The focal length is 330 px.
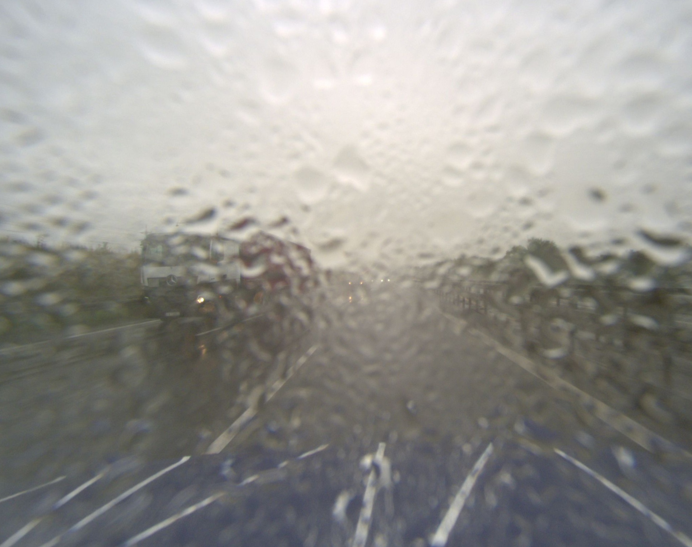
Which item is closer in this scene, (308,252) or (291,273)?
(291,273)

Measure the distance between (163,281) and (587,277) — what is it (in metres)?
49.8

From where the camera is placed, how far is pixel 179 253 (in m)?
13.7

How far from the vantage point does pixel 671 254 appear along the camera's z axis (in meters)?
28.8

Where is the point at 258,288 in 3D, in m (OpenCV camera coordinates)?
(-4.07, 0.72, 16.32)

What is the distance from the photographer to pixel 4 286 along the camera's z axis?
1680cm

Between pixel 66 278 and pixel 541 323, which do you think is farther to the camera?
pixel 66 278

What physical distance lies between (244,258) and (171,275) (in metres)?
3.22

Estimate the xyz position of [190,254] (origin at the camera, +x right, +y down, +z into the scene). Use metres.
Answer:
(-6.19, -0.74, 14.13)

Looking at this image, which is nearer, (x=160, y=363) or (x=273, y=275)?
(x=160, y=363)

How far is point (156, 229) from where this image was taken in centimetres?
1279

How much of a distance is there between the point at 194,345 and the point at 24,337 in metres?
7.44

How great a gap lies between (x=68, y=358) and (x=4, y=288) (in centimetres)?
1266

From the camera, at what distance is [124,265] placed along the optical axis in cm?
2578

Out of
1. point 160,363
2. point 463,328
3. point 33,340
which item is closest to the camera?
point 160,363

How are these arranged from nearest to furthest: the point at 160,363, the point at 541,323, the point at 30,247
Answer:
the point at 160,363 < the point at 541,323 < the point at 30,247

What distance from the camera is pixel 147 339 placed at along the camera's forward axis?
995 cm

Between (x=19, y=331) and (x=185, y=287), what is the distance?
17.8 ft

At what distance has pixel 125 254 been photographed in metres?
29.7

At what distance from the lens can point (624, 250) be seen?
37.2 metres

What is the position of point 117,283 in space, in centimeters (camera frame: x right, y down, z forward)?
(-1440, 70, 2280)

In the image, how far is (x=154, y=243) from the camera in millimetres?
12586

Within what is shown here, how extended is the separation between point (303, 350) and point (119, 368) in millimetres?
3431
